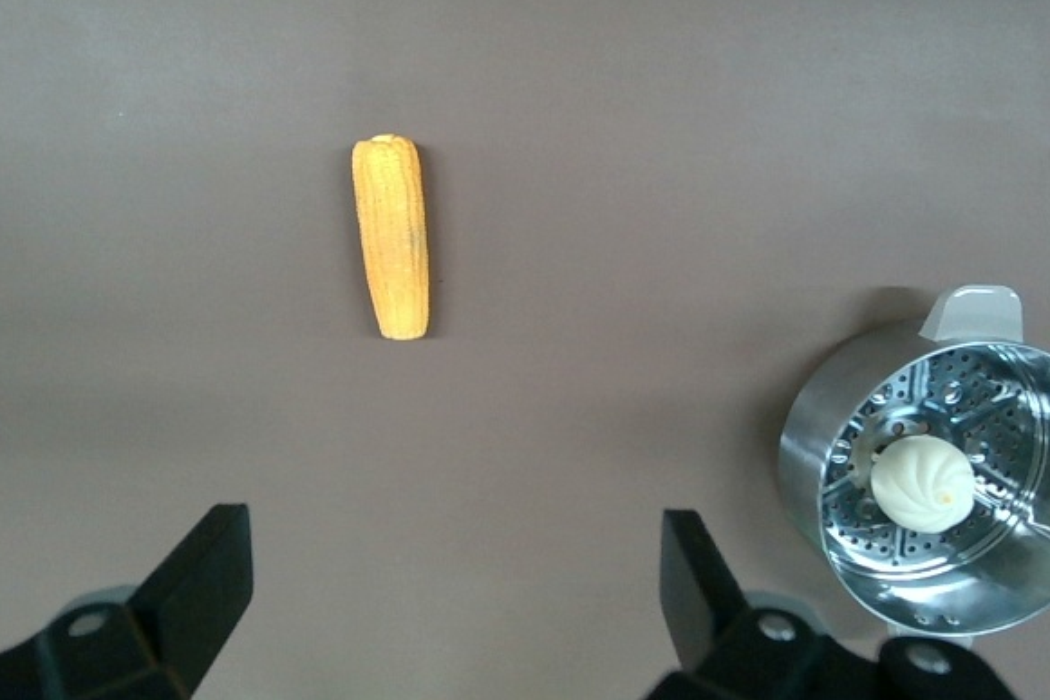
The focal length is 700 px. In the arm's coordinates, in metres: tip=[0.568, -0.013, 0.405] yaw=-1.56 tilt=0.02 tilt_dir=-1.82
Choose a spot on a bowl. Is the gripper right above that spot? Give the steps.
Bowl: pixel (830, 431)
Going straight down, the gripper lands at: (479, 283)
Error right in the picture ≈ 0.260 m
Error up in the picture ≈ -0.106 m
Picture right, in the arm's axes = (cos(yaw), sin(yaw)) = (cos(-1.56), sin(-1.56)) = (0.011, -1.000)
Picture up, in the arm's axes = (-sin(yaw), cos(yaw)) = (1.000, 0.011)
Move = error right × picture right + error up × picture up = 0.260 × (0.011, -1.000) + (-0.106) × (1.000, 0.011) = (-0.103, -0.261) m
Target = tip + move = (0.568, -0.013) + (-0.103, -0.261) = (0.465, -0.274) m
Distance to move = √((-0.103)² + (-0.261)²) = 0.281 m
Lined up (within 0.02 m)? 0.281 ≥ 0.02, so no
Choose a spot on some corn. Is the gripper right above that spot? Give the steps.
Corn: pixel (394, 237)
Going straight down, the gripper lands at: (479, 283)
Error right in the picture ≈ -0.062 m
Error up in the picture ≈ 0.041 m
Picture right, in the arm's axes = (cos(yaw), sin(yaw)) = (cos(-1.56), sin(-1.56)) = (0.011, -1.000)
Picture up, in the arm's axes = (-sin(yaw), cos(yaw)) = (1.000, 0.011)
Move = error right × picture right + error up × picture up = -0.062 × (0.011, -1.000) + 0.041 × (1.000, 0.011) = (0.040, 0.062) m
Target = tip + move = (0.568, -0.013) + (0.040, 0.062) = (0.608, 0.049) m
Distance to move = √(0.040² + 0.062²) = 0.074 m
Lined up (within 0.02 m)? 0.074 ≥ 0.02, so no
